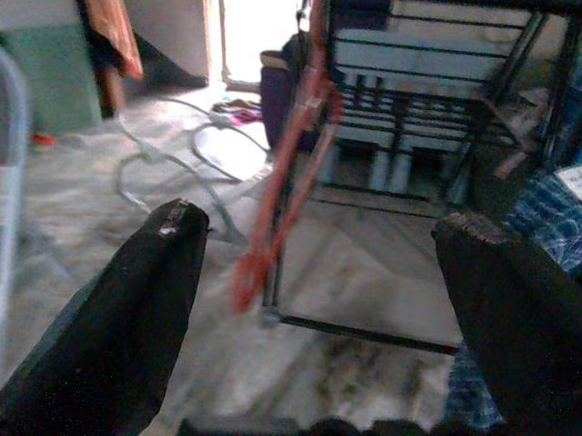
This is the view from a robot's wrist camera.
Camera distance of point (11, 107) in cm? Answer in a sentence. That's 55.4 centimeters.
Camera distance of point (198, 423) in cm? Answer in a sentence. That's 5.5 centimeters.
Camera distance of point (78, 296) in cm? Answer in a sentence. That's 6.8 centimeters.
